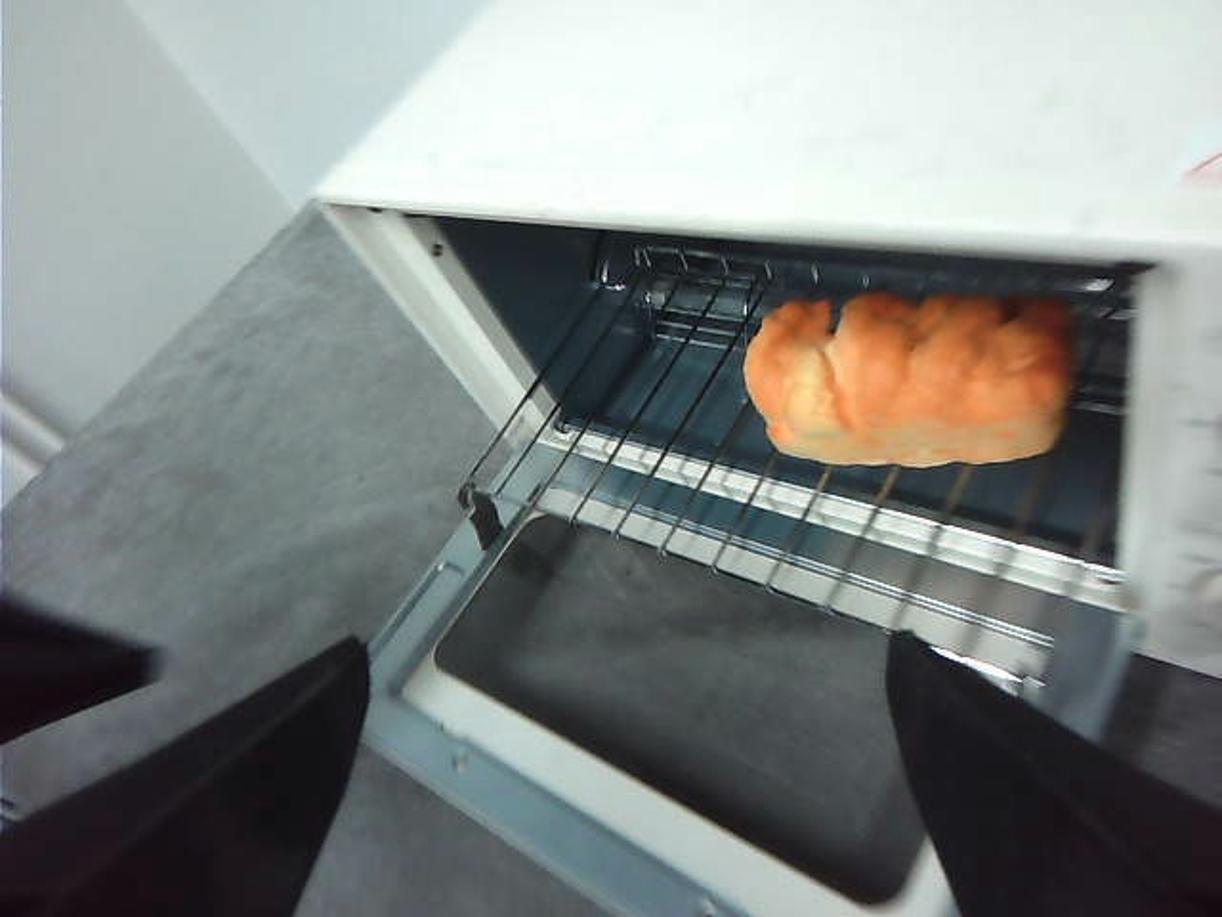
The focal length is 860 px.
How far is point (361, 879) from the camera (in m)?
0.373
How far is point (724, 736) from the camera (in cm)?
35.0
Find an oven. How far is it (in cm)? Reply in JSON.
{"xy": [821, 113], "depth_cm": 22.6}
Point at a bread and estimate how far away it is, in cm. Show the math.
Pixel: (913, 377)
Opposite edges: (745, 374), (1069, 384)
Apparent span = sqrt((1069 - 745)^2 + (384 - 374)^2) = 324 px
True span ≈ 10.7 cm
Depth = focal length * true span / apparent span = 860 * 10.7 / 324 = 28.4 cm
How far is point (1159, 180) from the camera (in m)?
0.166
